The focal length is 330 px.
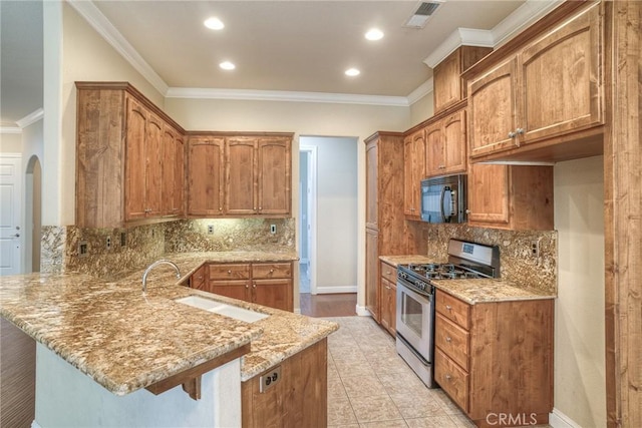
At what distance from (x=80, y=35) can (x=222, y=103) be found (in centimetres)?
199

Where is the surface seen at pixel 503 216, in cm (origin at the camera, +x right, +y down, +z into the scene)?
(133, 1, 239)

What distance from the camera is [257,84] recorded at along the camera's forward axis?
13.7ft

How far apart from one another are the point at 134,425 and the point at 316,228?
4.53 metres

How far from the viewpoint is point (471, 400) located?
2264mm

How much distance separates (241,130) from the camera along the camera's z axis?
443 centimetres

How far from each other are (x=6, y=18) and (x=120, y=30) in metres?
0.90

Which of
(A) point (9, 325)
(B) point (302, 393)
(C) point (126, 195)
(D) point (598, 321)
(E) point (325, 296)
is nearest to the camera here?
(B) point (302, 393)

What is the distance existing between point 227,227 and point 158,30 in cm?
236

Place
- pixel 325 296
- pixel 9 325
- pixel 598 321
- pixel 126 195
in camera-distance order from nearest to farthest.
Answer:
pixel 598 321
pixel 126 195
pixel 9 325
pixel 325 296

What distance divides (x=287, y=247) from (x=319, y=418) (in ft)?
9.73

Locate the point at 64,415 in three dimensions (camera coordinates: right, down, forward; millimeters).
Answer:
(-1473, 1159, 1876)

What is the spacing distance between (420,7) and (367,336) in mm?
3394

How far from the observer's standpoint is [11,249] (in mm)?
6113

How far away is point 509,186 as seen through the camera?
2.35 meters

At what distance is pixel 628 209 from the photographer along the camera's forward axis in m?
1.27

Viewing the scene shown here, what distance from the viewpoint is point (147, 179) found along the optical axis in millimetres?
2865

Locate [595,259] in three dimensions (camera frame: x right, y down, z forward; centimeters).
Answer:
(171, 28, 204)

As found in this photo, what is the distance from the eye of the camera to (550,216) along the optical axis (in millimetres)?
2338

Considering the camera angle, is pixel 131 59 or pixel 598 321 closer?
pixel 598 321

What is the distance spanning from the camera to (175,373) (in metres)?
0.86

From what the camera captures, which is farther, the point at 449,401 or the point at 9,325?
the point at 9,325
